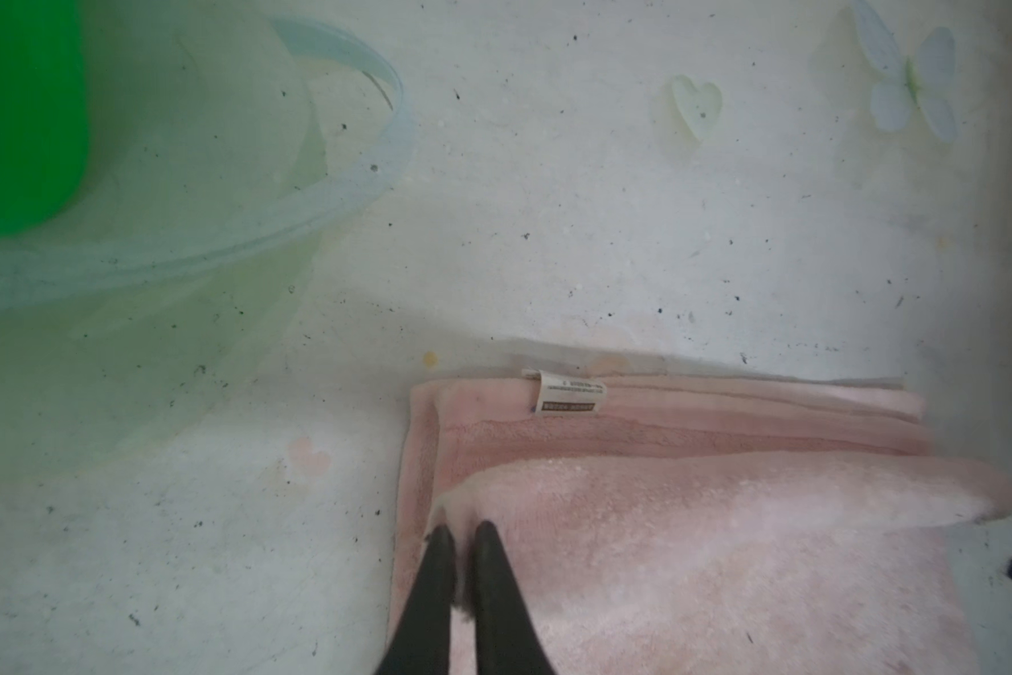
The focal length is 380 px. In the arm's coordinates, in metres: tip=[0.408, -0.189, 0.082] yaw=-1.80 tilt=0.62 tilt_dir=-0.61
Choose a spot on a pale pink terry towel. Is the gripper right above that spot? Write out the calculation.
Pale pink terry towel: at (713, 578)
Where the gripper would land: (420, 480)
Error right in the picture ~ 0.130 m
Error up in the picture ~ -0.045 m
Picture right, in the arm's axes = (cos(yaw), sin(yaw)) = (cos(-1.80), sin(-1.80)) = (-0.227, -0.974)
Picture up, in the arm's axes = (-sin(yaw), cos(yaw)) = (0.974, -0.227)
Move = error right * picture right + error up * picture up = 0.130 * (-0.227, -0.974) + (-0.045) * (0.974, -0.227) = (-0.073, -0.116) m
Goal = tip + move = (0.408, -0.189) + (-0.073, -0.116) = (0.335, -0.305) m
Distance to move = sqrt((-0.073)**2 + (-0.116)**2) = 0.137 m
Lined up (within 0.02 m)? 0.137 >= 0.02, so no
